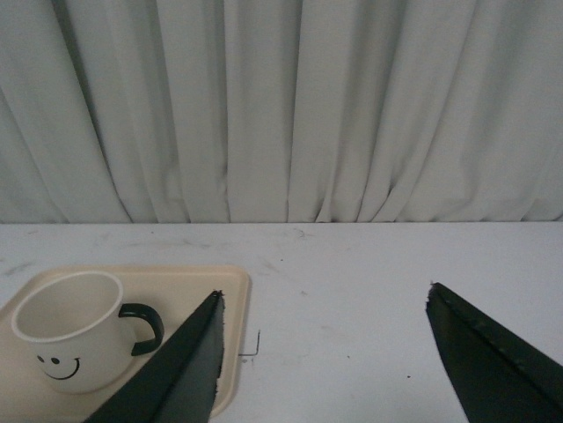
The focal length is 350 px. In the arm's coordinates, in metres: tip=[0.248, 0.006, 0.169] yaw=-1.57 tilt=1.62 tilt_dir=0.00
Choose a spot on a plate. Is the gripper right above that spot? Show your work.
Plate: pixel (198, 287)
Where the gripper would land: below the image
Offset right in the image ≈ -0.128 m
Offset up in the image ≈ 0.308 m
Image right, in the arm's axes = (cos(yaw), sin(yaw)) = (cos(-1.57), sin(-1.57)) = (0.001, -1.000)
Image up, in the arm's axes = (-sin(yaw), cos(yaw)) = (1.000, 0.001)
Move = offset right × image right + offset up × image up = -0.128 × (0.001, -1.000) + 0.308 × (1.000, 0.001) = (0.308, 0.128) m
Goal = tip + move = (0.248, 0.006) + (0.308, 0.128) = (0.556, 0.134) m
Length of the move = √(0.308² + 0.128²) = 0.334 m
Lined up (within 0.02 m)? 0.334 ≥ 0.02, so no
